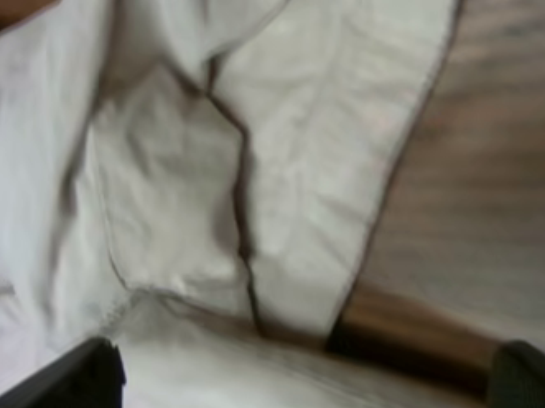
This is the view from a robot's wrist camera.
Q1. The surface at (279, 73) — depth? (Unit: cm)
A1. Roughly 19.6 centimetres.

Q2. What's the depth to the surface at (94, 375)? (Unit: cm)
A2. Roughly 8.8 centimetres.

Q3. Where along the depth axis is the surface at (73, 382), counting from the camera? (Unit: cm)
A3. Roughly 8.0 centimetres.

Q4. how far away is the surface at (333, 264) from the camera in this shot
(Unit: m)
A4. Roughly 0.211 metres.

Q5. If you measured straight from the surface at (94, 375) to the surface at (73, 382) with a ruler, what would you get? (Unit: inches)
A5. Roughly 0.3 inches.

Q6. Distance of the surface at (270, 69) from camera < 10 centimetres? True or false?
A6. False.

